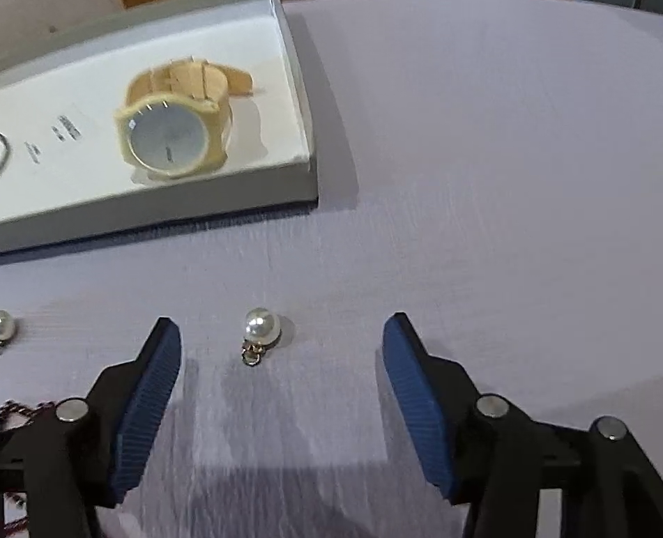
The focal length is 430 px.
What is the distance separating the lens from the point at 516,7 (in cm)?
27.6

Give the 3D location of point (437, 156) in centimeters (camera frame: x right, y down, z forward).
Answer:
(5.0, -5.1, 19.1)

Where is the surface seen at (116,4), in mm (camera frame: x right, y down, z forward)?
(-184, -227, 286)

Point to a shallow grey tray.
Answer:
(89, 231)

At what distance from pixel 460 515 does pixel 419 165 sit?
14.4 cm

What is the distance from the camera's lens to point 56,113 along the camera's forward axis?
0.22 meters

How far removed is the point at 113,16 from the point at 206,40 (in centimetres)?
7.7

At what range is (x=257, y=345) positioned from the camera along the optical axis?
0.474 ft

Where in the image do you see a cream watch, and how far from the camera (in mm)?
(173, 132), 166 mm

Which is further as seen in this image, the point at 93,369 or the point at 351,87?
the point at 351,87

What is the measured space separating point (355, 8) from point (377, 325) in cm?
24.1

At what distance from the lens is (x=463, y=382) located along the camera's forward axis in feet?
0.30

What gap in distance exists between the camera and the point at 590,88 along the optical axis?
22.0 cm

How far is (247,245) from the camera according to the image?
0.17 m

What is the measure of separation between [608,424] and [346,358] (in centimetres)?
8.9

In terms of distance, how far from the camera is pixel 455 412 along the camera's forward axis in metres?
0.08

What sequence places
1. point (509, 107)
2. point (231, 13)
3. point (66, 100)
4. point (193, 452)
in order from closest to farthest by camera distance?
point (193, 452) < point (509, 107) < point (66, 100) < point (231, 13)

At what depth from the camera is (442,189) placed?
180mm

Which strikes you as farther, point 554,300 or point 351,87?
point 351,87
